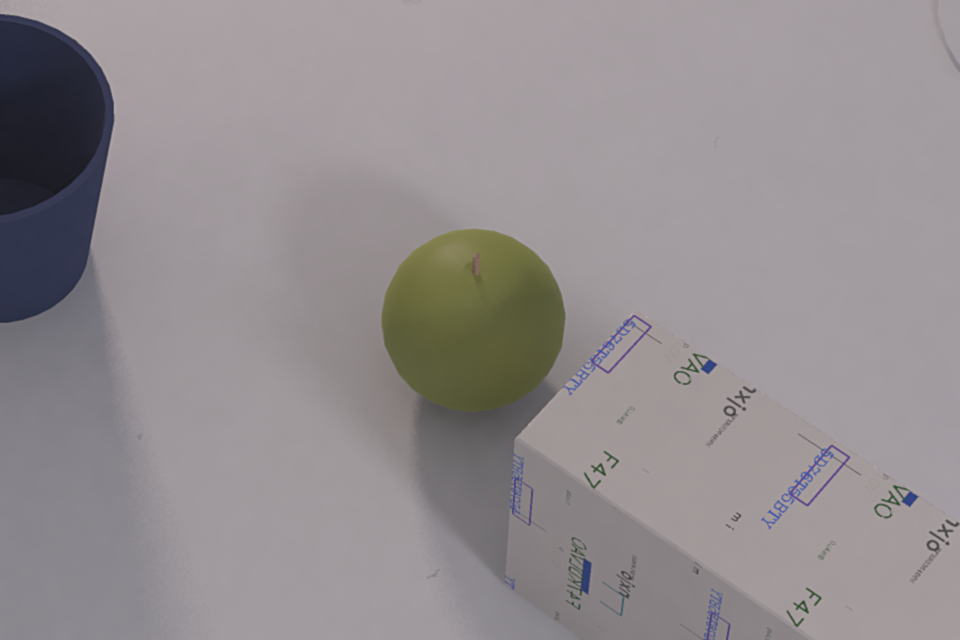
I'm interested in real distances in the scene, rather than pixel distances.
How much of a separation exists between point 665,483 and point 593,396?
39 millimetres

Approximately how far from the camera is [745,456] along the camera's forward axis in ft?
3.731

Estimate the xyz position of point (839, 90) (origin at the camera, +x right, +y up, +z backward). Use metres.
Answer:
(0.134, 0.086, -1.339)

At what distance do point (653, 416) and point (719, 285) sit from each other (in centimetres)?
15.4

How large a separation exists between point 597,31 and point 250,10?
131mm

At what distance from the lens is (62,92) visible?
125.9 centimetres

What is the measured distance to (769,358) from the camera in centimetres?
127.2

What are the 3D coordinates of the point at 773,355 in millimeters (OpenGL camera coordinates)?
(104, -13, -1273)

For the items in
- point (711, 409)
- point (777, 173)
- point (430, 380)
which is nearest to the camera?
point (711, 409)

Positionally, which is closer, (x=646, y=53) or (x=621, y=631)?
(x=621, y=631)

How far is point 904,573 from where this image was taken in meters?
1.115

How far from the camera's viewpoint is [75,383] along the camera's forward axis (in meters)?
1.258

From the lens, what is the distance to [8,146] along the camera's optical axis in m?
1.289

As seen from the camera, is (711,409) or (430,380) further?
(430,380)

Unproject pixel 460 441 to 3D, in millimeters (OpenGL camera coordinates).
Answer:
(-7, -42, -1249)

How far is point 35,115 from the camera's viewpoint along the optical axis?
4.183 ft

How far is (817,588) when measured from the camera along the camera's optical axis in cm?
111.1

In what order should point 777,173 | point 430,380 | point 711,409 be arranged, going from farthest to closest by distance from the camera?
point 777,173
point 430,380
point 711,409

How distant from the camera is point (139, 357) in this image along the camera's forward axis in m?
1.265

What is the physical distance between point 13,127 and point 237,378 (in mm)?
123

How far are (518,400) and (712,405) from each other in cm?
12.7

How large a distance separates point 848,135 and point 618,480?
0.248 metres
